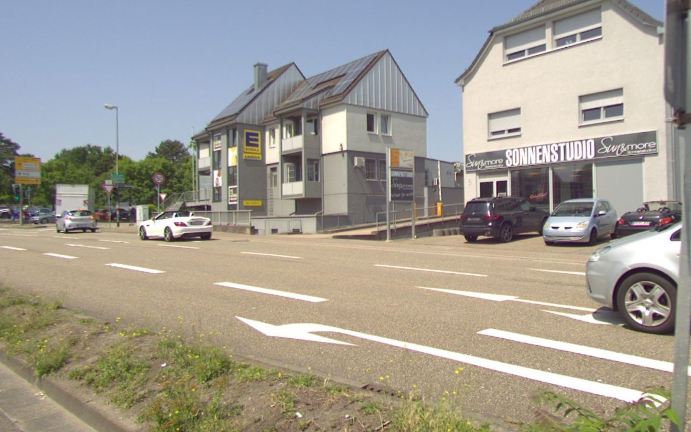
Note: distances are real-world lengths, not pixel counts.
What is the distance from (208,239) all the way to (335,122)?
1490 centimetres

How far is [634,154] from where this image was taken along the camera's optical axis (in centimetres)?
1940

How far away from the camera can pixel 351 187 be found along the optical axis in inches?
1358

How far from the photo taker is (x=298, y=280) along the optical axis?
398 inches

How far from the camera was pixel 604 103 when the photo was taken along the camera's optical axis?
20.6 m

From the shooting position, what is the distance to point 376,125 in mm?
35946

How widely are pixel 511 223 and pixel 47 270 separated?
14.5 metres

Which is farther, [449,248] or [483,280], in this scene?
[449,248]

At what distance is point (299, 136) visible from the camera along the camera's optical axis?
39.0 meters

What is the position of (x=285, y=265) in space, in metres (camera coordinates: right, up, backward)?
(-1.42, -1.15, -12.79)

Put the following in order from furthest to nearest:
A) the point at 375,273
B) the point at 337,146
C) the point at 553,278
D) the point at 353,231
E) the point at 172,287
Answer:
the point at 337,146
the point at 353,231
the point at 375,273
the point at 172,287
the point at 553,278

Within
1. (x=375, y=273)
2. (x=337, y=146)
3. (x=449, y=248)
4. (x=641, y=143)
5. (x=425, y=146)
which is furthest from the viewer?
(x=425, y=146)

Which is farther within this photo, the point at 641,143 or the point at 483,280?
the point at 641,143

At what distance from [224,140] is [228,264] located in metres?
31.2

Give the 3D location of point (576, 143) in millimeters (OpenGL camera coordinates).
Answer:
(9787, 2983, -21246)

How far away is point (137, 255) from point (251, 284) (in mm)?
8942

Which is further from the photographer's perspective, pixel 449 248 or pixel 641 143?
pixel 641 143

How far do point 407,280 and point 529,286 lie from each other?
2213 mm

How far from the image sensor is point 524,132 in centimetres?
2344

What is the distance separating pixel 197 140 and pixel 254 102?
9.90 meters

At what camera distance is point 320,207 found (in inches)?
1448

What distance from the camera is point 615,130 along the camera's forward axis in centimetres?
2006

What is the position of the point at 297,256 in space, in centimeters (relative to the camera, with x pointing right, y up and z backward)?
(-136, -112, -1536)
